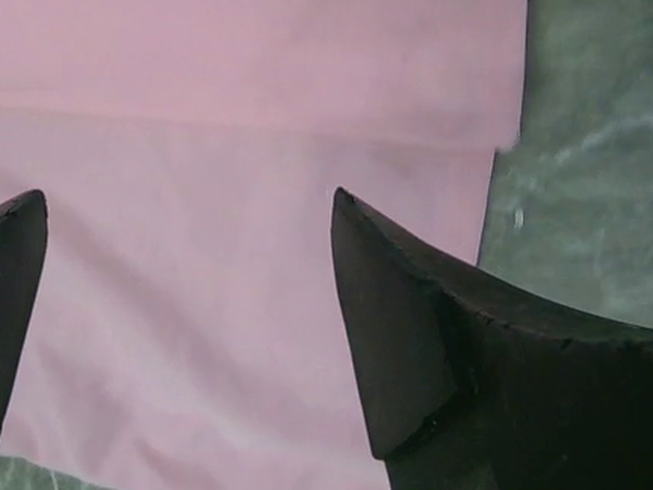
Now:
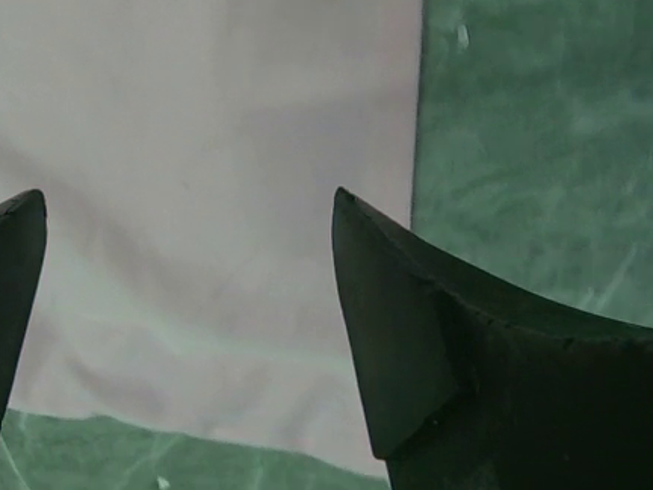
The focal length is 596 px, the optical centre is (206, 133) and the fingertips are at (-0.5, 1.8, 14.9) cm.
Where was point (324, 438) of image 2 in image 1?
out of view
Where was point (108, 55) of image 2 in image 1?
[209, 191]
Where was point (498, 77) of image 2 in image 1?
[545, 255]
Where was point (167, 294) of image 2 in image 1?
[237, 397]
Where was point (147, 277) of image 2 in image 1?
[221, 381]
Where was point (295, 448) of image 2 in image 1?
out of view
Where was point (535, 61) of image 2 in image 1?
[579, 246]
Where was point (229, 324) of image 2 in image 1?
[290, 428]
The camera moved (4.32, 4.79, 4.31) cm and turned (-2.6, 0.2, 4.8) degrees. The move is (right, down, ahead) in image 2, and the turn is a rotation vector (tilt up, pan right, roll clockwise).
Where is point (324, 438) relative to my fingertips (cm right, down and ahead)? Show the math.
Match in image 1: out of view, so can't triangulate
Depth by eye ≈ 27.2 cm
Right of the camera ≈ 5.4 cm
Down from the camera ≈ 14.1 cm
Offset = (right, down, depth) - fingertips = (5.4, 14.1, 27.2) - (-0.5, 1.8, 14.9) = (5.9, 12.3, 12.3) cm
Between the fingers? no
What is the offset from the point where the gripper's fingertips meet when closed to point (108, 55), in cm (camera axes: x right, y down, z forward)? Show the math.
Match in image 1: (209, 191)
Lens distortion: small
Corrected for the turn = (209, 191) rotated by (2.6, -0.2, -4.8) degrees = (211, 163)
Parallax in y = 163 - 55 = 108 px
Pixels from centre = 163 - 133 = 30 px
Depth = (focal length · move down - pixels from centre · move ahead) / parallax = (596 · 4.79 - 30 · 4.31) / 108 = (2854.84 - 129.3) / 108 = 2725.54 / 108 = 25.2 cm
Right of the camera = (x - centre x) · depth / focal length = (108 - 206) · 25.2 / 596 = -4.1 cm
Down from the camera = (y - centre y) · depth / focal length = (55 - 133) · 25.2 / 596 = -3.3 cm
Offset = (right, down, depth) - fingertips = (-4.1, -3.3, 25.2) - (-0.5, 1.8, 14.9) = (-3.6, -5.1, 10.3) cm
Between the fingers? no
